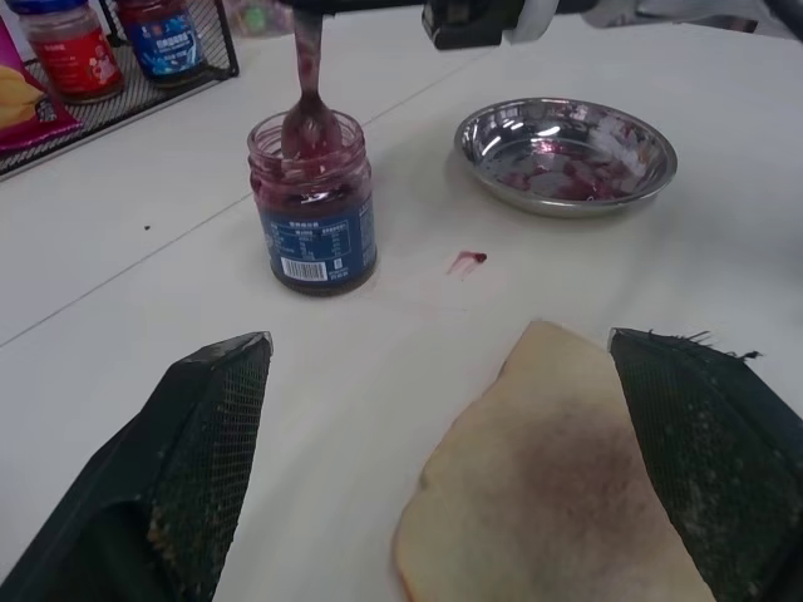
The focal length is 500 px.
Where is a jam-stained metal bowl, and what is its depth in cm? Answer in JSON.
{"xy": [565, 151], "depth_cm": 35.9}
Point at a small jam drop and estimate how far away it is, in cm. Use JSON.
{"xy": [479, 258], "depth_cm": 28.7}
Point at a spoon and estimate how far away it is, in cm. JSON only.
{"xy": [304, 102], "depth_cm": 21.8}
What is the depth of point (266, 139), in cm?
22.6
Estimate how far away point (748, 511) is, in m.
0.063
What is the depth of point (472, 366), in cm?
23.3
